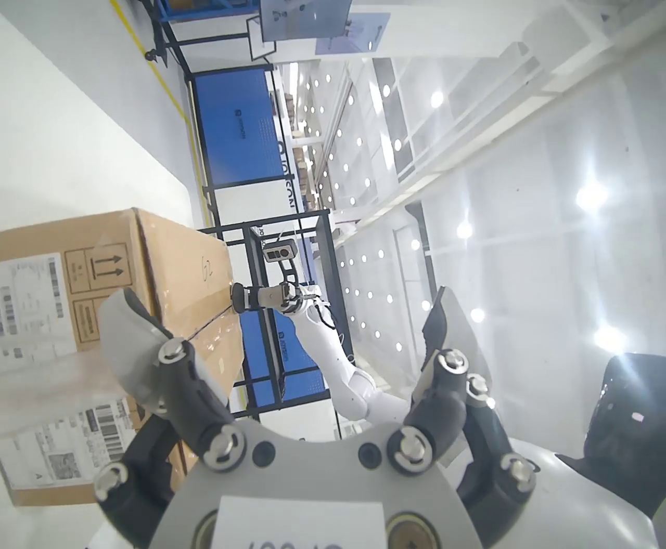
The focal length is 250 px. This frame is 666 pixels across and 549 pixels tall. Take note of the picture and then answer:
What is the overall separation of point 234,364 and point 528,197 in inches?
197.91

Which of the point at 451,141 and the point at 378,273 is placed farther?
the point at 378,273

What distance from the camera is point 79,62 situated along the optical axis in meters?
1.16

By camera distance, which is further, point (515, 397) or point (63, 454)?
point (515, 397)

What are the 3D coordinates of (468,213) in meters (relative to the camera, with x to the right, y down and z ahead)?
(2.758, -1.209, 4.504)

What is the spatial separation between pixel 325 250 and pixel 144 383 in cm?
106.8

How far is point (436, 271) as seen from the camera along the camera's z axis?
5.14 m

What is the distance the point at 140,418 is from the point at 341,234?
610.2 centimetres

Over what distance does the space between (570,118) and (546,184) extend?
1.02 meters

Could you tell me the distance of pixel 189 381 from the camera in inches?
2.72

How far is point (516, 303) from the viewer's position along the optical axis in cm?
401.6

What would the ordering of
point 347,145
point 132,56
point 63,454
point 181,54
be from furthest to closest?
1. point 347,145
2. point 181,54
3. point 132,56
4. point 63,454

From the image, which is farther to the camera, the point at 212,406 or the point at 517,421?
the point at 517,421

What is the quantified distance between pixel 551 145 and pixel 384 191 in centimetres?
276.7

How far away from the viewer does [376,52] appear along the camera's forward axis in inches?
127.36

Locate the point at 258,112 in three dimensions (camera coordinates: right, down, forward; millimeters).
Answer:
(-765, -2145, 3136)

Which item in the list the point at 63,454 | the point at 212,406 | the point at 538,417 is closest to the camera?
the point at 212,406

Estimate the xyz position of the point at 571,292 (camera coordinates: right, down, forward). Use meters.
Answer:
(3.722, 0.197, 3.445)

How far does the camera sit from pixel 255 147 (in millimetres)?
3133

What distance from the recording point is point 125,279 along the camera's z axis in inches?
7.30

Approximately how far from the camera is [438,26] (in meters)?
2.96

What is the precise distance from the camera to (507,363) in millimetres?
4214

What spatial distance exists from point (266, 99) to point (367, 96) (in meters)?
2.25
